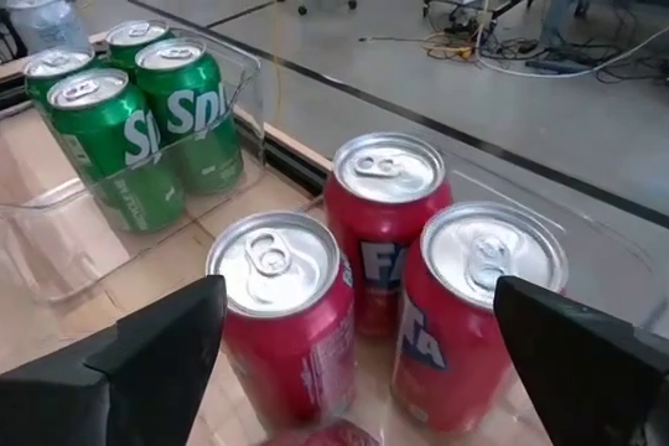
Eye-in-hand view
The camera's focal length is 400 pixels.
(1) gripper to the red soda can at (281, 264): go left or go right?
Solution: Left, no doubt.
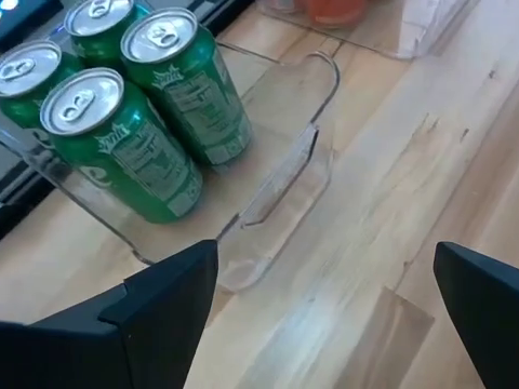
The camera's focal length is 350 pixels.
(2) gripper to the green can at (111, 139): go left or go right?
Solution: Left, no doubt.
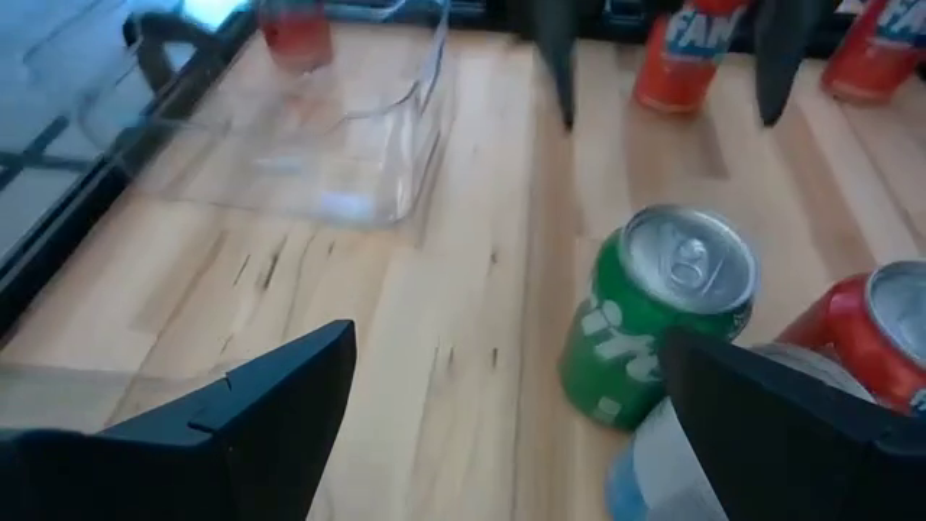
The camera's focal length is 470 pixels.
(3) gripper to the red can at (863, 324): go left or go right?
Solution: Right, no doubt.
